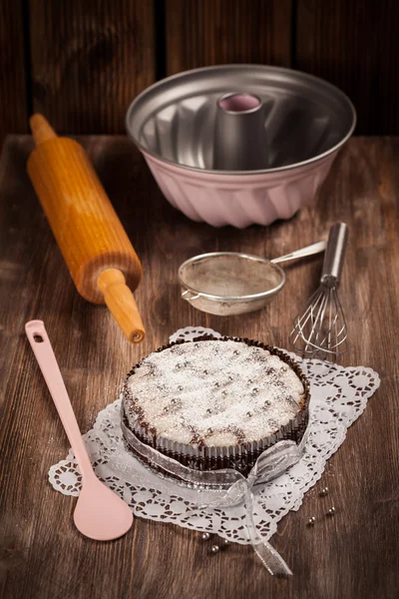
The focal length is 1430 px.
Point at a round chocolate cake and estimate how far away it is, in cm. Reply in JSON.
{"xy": [215, 402], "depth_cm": 125.8}
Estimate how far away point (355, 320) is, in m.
1.458
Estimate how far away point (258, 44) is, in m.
1.784
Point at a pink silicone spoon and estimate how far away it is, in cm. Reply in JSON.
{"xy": [93, 492], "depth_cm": 123.1}
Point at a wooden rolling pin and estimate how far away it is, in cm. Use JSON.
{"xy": [86, 226], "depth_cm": 149.5}
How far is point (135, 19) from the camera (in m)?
1.772
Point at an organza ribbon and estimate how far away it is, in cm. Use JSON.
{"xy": [231, 485], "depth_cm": 122.9}
